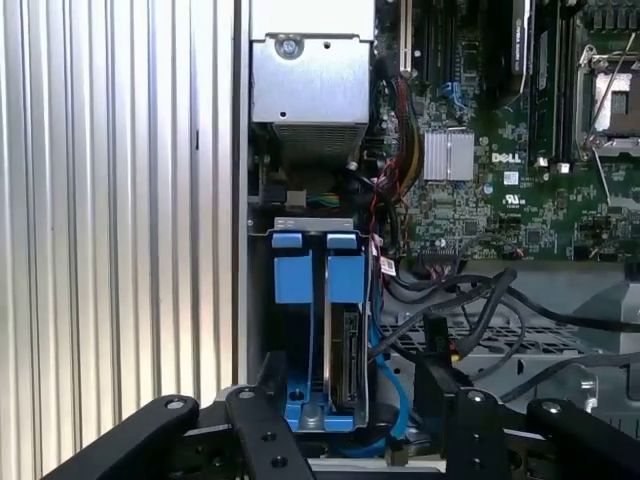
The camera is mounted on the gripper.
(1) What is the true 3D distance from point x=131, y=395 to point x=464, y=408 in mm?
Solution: 372
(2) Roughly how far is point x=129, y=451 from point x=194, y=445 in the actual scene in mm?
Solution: 17
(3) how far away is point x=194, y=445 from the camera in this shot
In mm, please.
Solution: 94
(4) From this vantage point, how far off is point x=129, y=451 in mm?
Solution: 81
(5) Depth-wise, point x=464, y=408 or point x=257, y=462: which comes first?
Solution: point x=257, y=462
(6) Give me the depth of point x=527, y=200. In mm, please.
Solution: 358
